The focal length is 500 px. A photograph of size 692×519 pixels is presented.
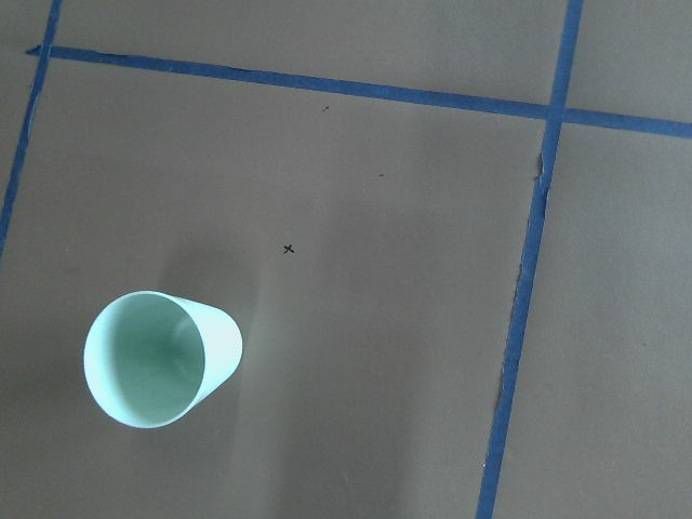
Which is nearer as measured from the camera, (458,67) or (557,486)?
(557,486)

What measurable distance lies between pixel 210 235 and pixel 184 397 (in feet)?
0.381

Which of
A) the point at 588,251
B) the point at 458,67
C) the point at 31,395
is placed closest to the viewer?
the point at 588,251

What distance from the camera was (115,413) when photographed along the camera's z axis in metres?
0.286

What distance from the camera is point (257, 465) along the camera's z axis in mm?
350

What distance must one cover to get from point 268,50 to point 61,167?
0.616 ft

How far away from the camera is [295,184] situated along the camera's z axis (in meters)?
0.363

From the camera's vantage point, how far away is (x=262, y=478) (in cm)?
34.8

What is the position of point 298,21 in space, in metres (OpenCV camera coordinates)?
(-0.036, -0.177, 0.373)

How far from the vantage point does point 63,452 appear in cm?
37.3

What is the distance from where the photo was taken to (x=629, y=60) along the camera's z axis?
333 millimetres

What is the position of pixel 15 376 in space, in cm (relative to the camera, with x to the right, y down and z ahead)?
(-25.6, 9.2, 38.5)

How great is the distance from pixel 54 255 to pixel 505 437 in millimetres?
357

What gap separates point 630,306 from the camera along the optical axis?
0.321m

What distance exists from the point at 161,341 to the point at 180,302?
0.086 metres

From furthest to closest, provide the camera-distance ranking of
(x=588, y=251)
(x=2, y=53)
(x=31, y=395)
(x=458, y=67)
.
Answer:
(x=2, y=53) → (x=31, y=395) → (x=458, y=67) → (x=588, y=251)

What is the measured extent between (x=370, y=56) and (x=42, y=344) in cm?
32.9

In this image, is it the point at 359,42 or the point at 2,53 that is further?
the point at 2,53

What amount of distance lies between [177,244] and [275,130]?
112 mm

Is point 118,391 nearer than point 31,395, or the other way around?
point 118,391

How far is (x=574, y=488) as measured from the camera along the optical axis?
1.041 ft

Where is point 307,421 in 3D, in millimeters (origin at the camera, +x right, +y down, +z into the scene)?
(-28, 113, 347)

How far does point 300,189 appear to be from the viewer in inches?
14.25
